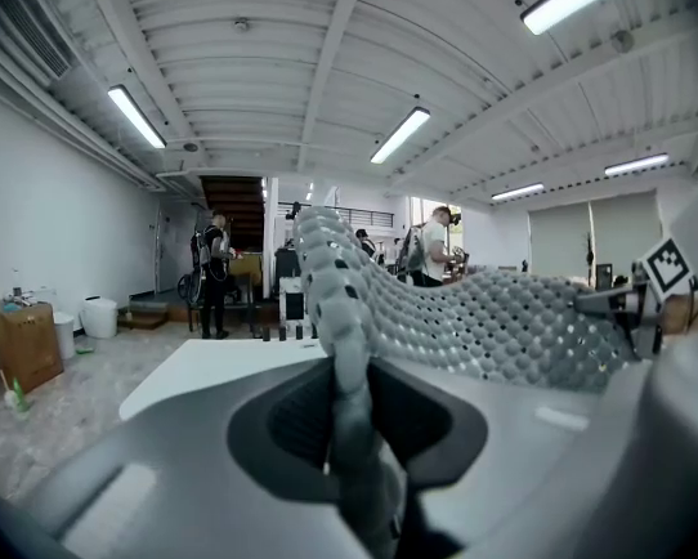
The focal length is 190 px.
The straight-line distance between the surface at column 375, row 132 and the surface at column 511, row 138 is 6.5 feet.
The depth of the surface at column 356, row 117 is 6.3 feet.
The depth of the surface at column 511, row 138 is 6.0 feet.
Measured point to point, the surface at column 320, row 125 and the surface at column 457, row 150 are 6.9 feet apart.
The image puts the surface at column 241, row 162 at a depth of 8.6 feet.
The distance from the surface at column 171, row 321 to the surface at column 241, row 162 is 9.5 feet.
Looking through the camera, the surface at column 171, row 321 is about 8.4 feet away.
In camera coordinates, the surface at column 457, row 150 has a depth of 7.8 feet.
